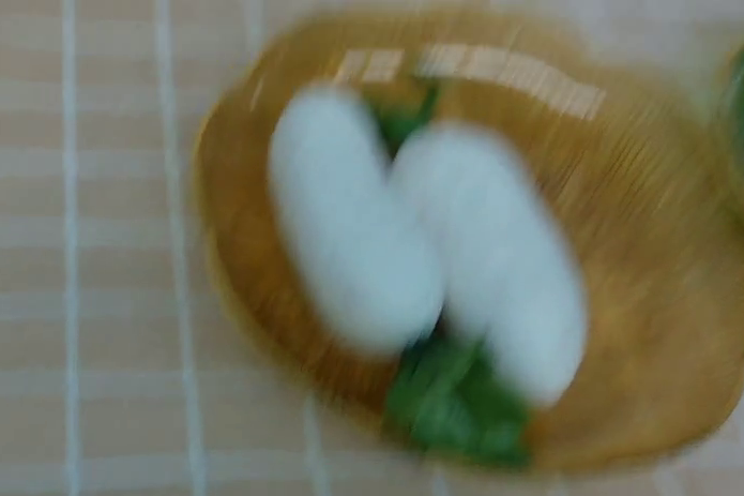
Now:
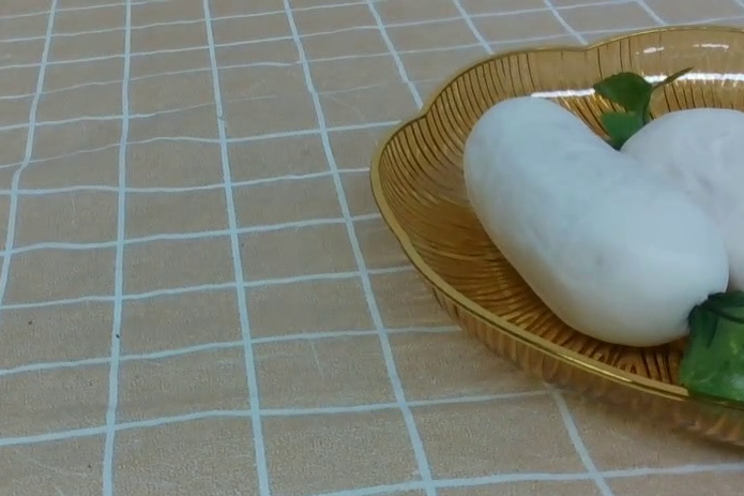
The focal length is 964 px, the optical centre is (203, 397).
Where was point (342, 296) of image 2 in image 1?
[156, 256]
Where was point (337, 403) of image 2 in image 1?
[138, 371]
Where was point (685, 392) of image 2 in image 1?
[383, 419]
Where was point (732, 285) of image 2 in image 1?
[446, 314]
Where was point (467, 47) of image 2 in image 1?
out of view
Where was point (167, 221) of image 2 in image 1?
[8, 144]
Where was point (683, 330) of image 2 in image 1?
[403, 347]
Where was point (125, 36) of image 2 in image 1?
out of view
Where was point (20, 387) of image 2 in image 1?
out of view
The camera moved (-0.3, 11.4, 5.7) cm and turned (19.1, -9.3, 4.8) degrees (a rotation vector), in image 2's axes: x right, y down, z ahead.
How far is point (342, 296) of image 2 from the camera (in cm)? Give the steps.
Match in image 1: (156, 256)
Lens distortion: small
Without the rotation = (156, 256) rotated by (-19.1, 9.3, -4.8) degrees = (316, 579)
Parallax in y = 579 - 296 = 283 px
Pixels from centre = 579 - 397 = 182 px
Depth = (focal length × move down - pixels from centre × move ahead) / parallax = (964 × 11.4 - 182 × 5.7) / 283 = (10989.6 - 1037.4) / 283 = 9952.2 / 283 = 35.2 cm
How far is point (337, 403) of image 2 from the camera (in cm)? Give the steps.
Match in image 1: (138, 371)
Lens distortion: small
Without the rotation = (138, 371) rotated by (-19.1, 9.3, -4.8) degrees = (309, 702)
Parallax in y = 702 - 403 = 299 px
Pixels from centre = 702 - 397 = 305 px
Depth = (focal length × move down - pixels from centre × move ahead) / parallax = (964 × 11.4 - 305 × 5.7) / 299 = (10989.6 - 1738.5) / 299 = 9251.1 / 299 = 30.9 cm
